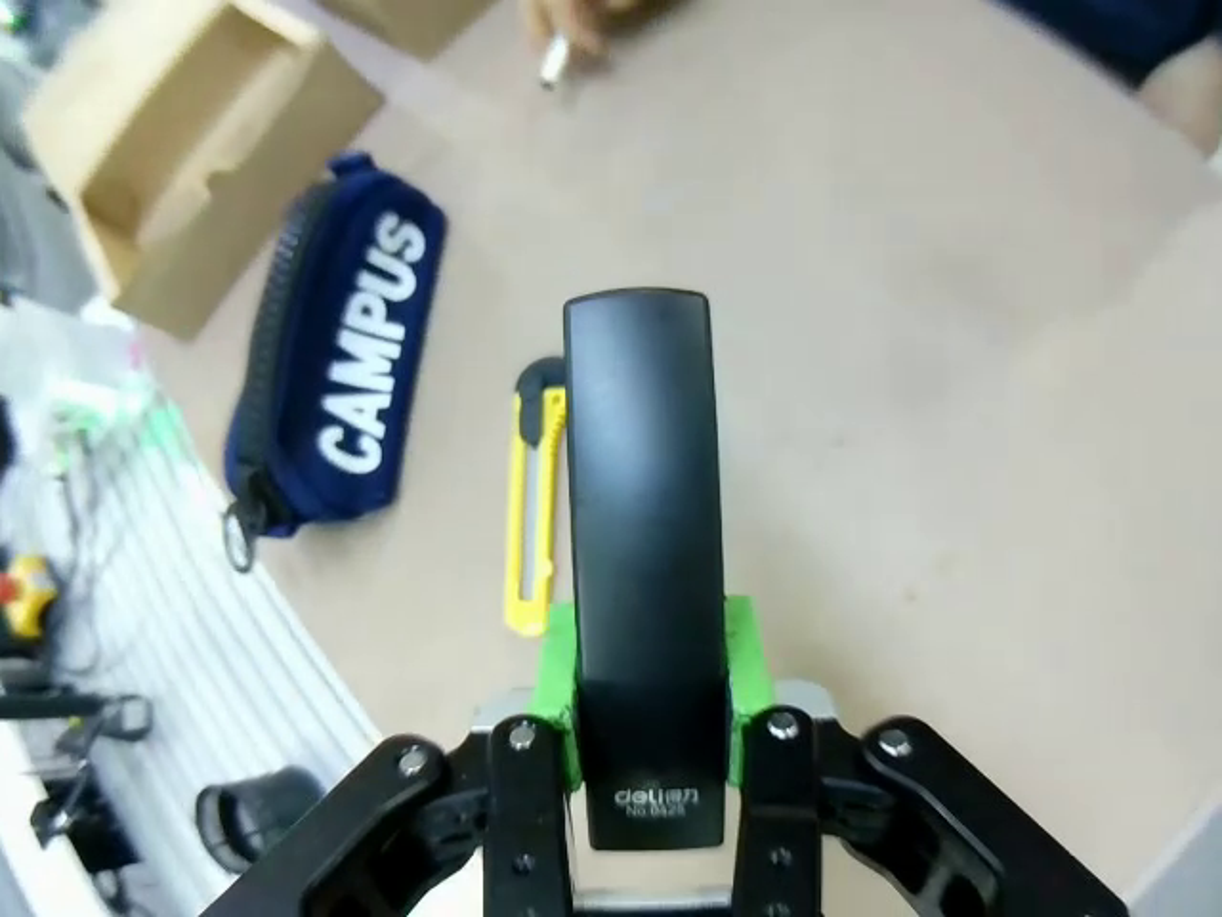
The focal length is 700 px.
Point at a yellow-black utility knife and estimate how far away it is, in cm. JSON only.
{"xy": [537, 507], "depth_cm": 36.6}
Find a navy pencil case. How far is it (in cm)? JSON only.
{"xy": [344, 362], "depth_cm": 36.9}
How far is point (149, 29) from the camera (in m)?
0.45
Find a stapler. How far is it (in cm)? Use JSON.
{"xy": [644, 518], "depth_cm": 12.3}
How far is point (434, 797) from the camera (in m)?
0.10
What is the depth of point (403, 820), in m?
0.09
